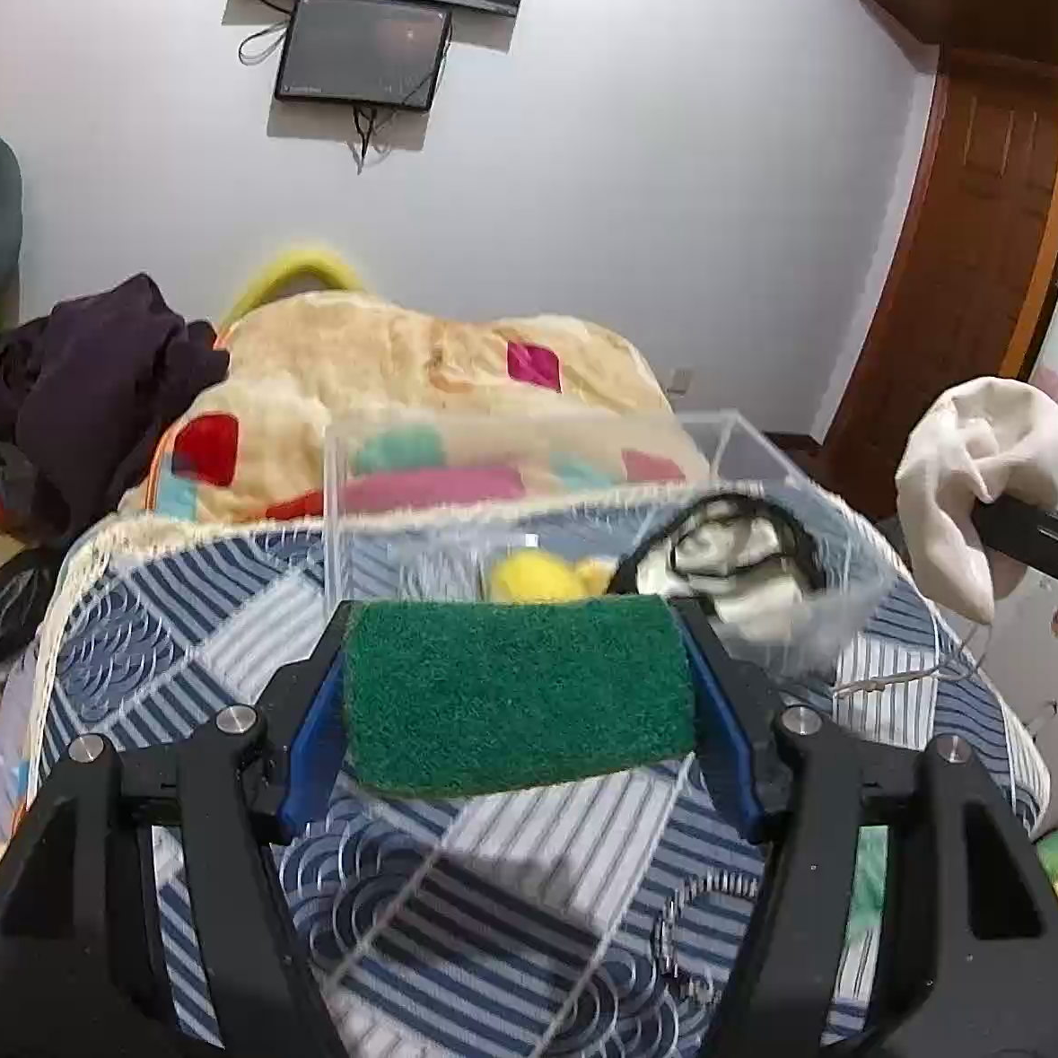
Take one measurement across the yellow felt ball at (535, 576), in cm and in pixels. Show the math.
True size ≈ 3.8 cm
Edge pixels: (489, 576), (578, 576)
Apparent size = 578 - 489 = 89 px
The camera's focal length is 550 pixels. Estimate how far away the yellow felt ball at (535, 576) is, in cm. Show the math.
Distance = focal length * true size / apparent size = 550 * 3.8 / 89 = 23.5 cm
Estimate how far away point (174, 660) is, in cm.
21.6
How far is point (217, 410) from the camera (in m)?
0.557
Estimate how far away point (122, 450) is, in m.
0.498
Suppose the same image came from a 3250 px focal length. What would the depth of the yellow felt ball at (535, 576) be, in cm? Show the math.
Distance = focal length * true size / apparent size = 3250 * 3.8 / 89 = 138.8 cm
